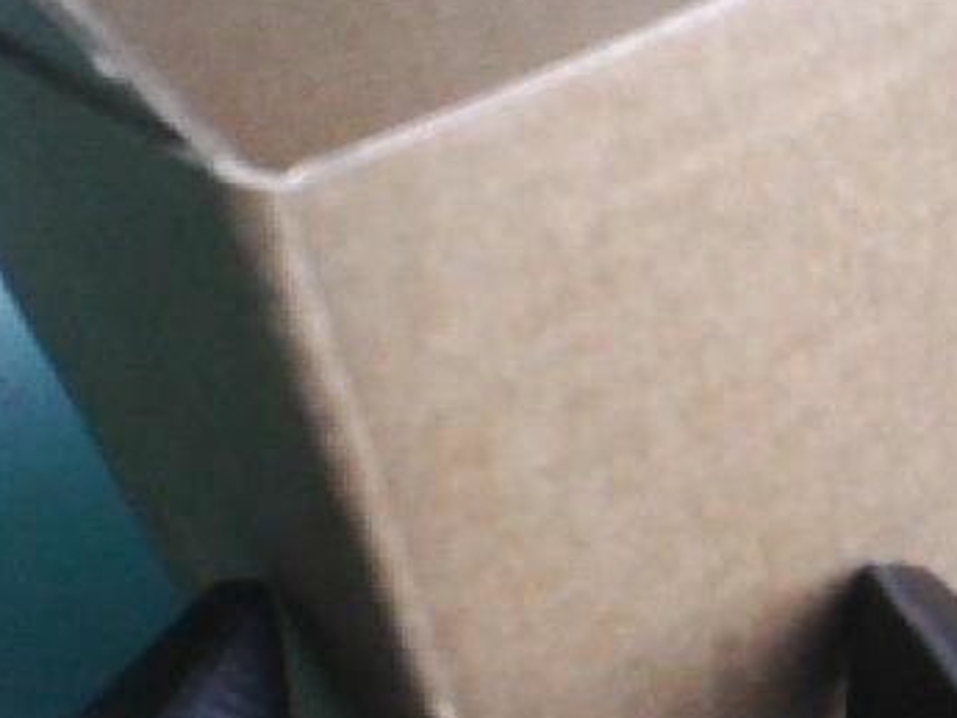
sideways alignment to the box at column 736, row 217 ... right 11 mm
